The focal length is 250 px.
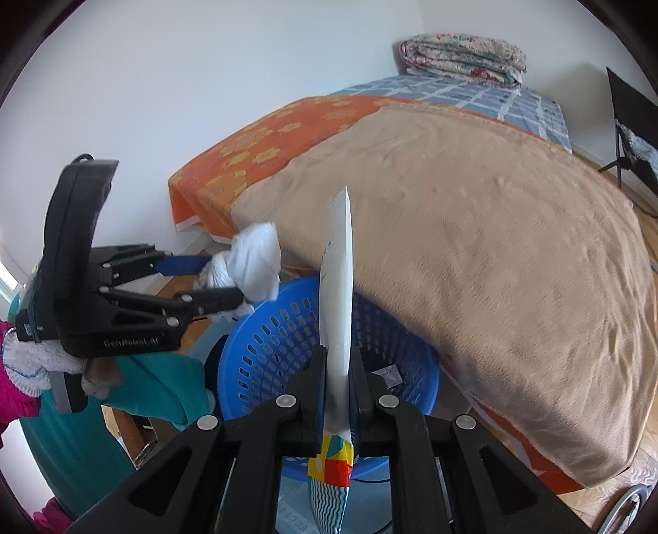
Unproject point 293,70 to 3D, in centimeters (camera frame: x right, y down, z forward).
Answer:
(-15.0, -86.3, 73.4)

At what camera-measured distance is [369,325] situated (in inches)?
15.02

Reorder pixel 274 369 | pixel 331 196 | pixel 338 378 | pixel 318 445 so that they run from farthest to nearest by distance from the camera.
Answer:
1. pixel 274 369
2. pixel 331 196
3. pixel 338 378
4. pixel 318 445

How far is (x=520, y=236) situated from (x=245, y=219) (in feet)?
1.218

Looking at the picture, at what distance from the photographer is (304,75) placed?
0.778 metres

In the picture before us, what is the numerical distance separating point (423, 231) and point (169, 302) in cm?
24.6

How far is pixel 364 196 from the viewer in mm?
309

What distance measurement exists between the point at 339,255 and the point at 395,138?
1.266 ft

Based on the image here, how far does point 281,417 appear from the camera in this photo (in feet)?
0.222

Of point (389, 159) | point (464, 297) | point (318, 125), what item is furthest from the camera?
point (318, 125)

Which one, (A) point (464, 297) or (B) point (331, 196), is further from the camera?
(B) point (331, 196)

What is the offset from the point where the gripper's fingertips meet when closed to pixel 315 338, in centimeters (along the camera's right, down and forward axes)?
(-2.9, 5.4, 29.9)

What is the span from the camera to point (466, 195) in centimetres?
27.6

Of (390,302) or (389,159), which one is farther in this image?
(389,159)

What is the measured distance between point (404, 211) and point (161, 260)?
0.848 feet

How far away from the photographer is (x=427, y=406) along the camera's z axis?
211mm

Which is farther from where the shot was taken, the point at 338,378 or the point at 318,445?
the point at 338,378

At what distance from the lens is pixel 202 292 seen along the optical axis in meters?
0.157

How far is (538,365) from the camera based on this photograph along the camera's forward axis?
156mm

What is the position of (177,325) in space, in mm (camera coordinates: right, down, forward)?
(-85, 22, 121)

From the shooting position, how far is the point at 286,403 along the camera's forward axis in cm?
7.4

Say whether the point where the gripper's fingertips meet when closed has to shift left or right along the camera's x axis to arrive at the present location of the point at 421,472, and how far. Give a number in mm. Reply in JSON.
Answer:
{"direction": "right", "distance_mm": 20}

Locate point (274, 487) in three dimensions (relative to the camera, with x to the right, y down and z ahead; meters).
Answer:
(-0.013, 0.046, 0.043)

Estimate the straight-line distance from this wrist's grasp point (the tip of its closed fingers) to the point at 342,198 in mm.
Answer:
88

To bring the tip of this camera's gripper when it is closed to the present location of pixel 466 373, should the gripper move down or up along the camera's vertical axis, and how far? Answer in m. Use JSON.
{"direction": "down", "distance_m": 0.039}

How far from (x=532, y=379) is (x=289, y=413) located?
20.6 cm
